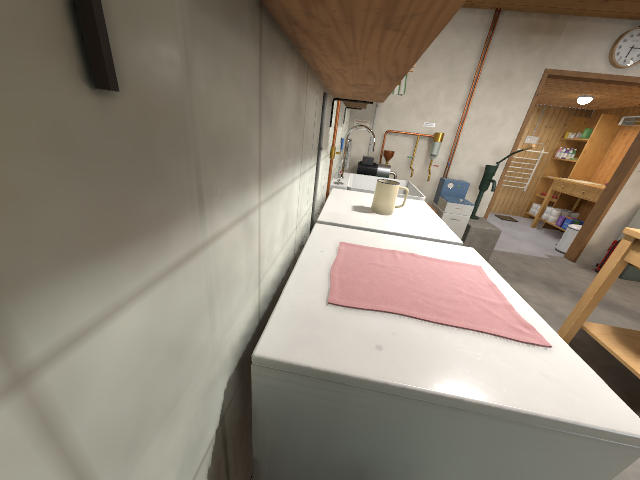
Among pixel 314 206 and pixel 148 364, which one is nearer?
pixel 148 364

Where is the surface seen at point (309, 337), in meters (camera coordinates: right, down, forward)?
(-0.018, 0.166, 0.414)

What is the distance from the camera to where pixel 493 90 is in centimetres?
246.7

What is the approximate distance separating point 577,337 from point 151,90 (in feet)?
8.782

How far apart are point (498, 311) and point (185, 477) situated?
0.615 meters

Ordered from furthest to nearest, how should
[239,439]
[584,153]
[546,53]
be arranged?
1. [584,153]
2. [546,53]
3. [239,439]

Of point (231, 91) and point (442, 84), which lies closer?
point (231, 91)

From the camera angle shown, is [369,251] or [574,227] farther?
[574,227]

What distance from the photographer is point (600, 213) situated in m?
2.782

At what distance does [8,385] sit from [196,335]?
158mm

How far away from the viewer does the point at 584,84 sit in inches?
106.64

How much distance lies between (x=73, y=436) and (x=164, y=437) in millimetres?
117

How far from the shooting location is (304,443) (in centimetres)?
44.5

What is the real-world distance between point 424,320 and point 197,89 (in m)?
0.504

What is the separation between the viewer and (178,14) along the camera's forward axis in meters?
0.171

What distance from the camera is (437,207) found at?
2.799 meters

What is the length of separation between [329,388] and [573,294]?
3.103 metres

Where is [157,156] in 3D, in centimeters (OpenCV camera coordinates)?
(-11.6, -5.9, 17.3)

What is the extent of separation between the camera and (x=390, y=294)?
1.787 feet

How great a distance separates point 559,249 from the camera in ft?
10.776

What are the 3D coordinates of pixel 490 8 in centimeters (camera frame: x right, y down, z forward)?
(155.4, -211.1, 221.6)

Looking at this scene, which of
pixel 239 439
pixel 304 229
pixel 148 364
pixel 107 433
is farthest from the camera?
pixel 304 229

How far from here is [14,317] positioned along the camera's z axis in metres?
0.109
